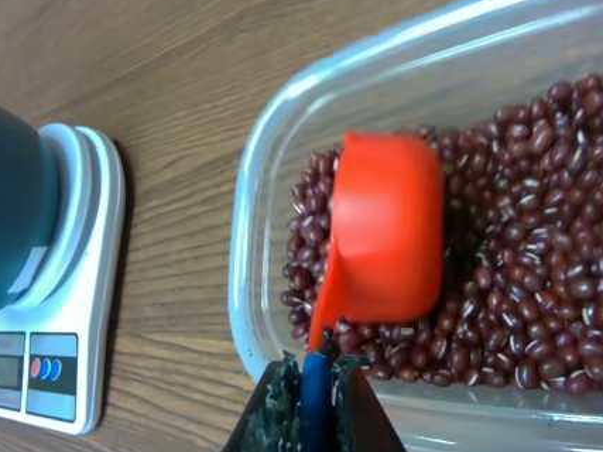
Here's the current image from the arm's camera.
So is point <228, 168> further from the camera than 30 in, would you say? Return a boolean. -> False
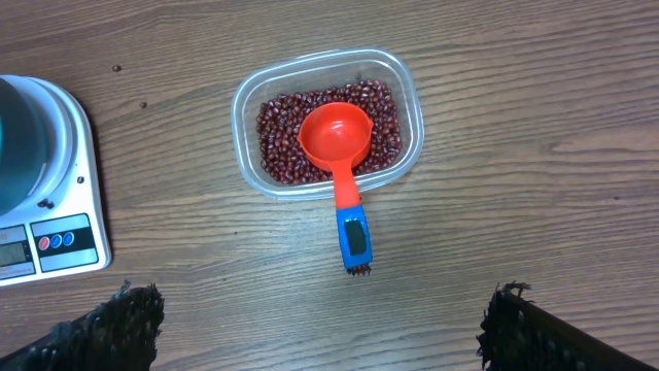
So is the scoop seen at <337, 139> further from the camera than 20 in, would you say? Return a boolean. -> False
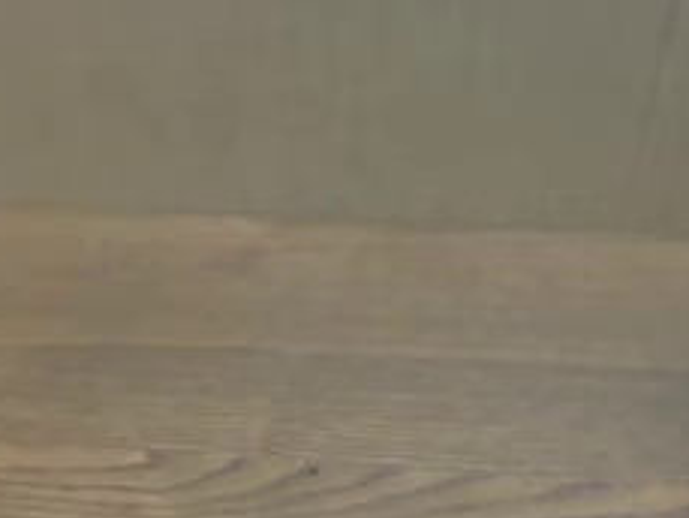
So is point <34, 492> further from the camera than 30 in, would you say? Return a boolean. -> False
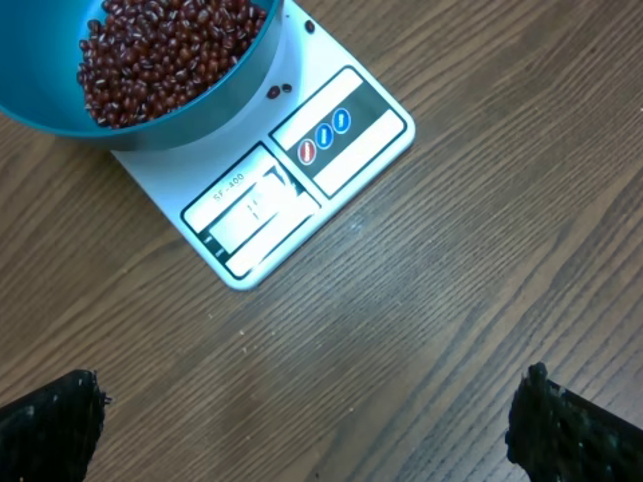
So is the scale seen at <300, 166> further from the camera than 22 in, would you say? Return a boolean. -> False
